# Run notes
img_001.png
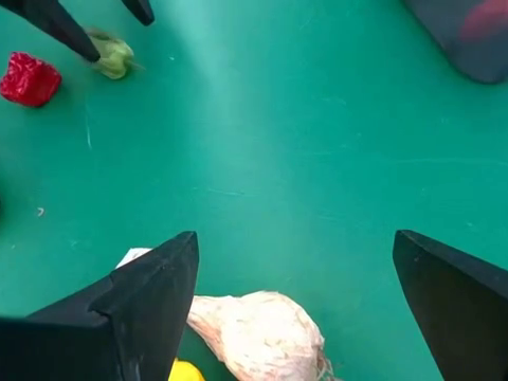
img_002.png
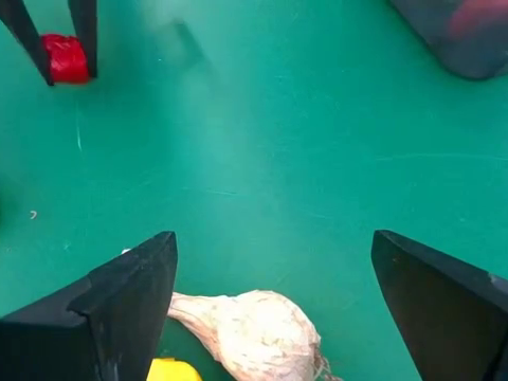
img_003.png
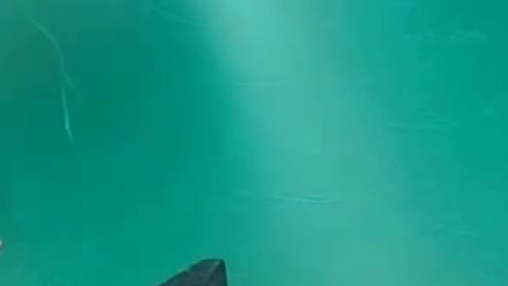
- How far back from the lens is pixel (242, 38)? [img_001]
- 254 millimetres
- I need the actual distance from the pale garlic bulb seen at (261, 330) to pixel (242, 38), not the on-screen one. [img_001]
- 205 millimetres
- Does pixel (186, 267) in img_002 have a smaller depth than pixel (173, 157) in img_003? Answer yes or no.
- Yes
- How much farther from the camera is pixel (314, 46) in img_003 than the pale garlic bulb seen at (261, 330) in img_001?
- 98 millimetres
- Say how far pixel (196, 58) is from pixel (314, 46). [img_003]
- 48 millimetres
